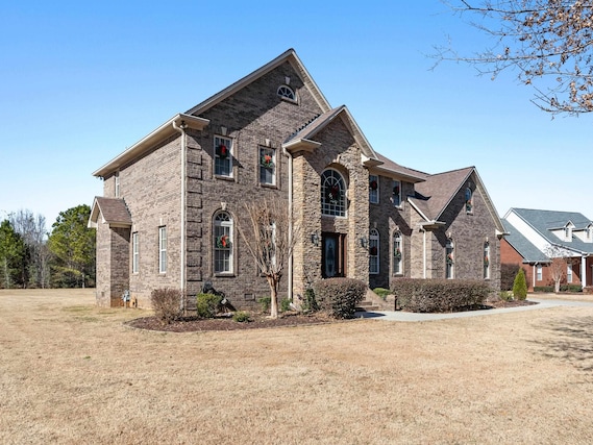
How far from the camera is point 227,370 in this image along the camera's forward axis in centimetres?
809

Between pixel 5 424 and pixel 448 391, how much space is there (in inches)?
231

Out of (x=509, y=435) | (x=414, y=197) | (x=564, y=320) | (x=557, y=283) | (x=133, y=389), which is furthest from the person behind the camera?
(x=557, y=283)

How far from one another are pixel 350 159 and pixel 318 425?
1567 centimetres

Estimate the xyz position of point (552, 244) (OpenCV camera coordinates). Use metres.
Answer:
(21.50, 1.82, 37.75)

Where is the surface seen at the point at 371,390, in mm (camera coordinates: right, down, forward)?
(1132, 2525, 6856)

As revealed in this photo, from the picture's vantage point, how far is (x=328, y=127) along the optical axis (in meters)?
19.4

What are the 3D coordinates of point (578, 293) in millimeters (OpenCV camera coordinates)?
(21769, 5450, 34654)

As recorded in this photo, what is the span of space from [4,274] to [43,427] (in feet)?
142

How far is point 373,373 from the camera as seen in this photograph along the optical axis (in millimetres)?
7917

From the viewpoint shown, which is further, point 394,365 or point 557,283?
point 557,283

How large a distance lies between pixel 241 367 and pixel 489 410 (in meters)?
4.28

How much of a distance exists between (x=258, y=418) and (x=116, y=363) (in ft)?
13.8

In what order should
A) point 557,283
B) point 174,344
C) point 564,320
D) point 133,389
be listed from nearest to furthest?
point 133,389
point 174,344
point 564,320
point 557,283

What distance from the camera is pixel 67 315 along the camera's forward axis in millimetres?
17598

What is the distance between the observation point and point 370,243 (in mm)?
22489

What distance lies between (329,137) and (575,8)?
1327cm

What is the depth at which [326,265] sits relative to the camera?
64.5 ft

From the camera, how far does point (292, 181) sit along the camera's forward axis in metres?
19.0

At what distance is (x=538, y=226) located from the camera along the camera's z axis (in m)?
40.6

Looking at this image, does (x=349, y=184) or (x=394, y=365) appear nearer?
(x=394, y=365)

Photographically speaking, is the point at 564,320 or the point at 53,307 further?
the point at 53,307

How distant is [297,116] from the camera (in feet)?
64.7
